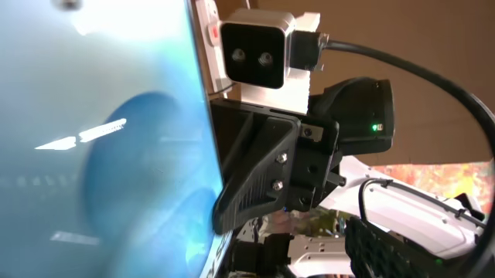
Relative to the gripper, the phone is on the left.
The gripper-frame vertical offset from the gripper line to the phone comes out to 0.046m up.
